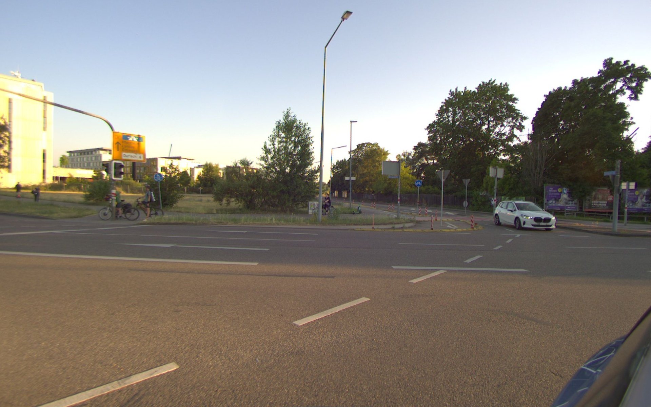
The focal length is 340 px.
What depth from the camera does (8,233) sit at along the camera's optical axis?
11.8 meters

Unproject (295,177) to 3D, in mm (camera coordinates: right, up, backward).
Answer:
(-1939, 1618, -25453)

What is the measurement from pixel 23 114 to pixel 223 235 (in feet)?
318

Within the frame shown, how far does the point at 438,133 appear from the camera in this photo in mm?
59596

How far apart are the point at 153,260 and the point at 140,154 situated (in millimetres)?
13929

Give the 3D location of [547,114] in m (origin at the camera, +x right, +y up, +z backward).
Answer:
(26.64, 9.69, -39.63)

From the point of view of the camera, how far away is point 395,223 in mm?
19728

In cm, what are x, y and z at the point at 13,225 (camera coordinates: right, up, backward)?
(-1331, -108, -1457)

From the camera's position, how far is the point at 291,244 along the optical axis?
10552 millimetres

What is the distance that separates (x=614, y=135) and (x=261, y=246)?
119 ft

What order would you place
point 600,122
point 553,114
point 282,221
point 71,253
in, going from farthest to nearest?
1. point 553,114
2. point 600,122
3. point 282,221
4. point 71,253

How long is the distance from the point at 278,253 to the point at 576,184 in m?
38.3

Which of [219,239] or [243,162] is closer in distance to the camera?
[219,239]

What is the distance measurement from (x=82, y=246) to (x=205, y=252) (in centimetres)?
359

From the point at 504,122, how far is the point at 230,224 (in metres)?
58.2

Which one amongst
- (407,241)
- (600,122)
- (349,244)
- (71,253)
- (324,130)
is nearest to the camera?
(71,253)

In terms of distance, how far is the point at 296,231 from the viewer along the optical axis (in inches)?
550

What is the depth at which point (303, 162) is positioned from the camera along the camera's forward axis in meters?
25.4

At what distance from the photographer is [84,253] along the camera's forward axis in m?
8.14

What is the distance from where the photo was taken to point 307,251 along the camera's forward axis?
29.8ft

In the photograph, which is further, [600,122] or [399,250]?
[600,122]

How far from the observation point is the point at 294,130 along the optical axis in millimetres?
25464

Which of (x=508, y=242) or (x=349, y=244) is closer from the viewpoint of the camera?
(x=349, y=244)
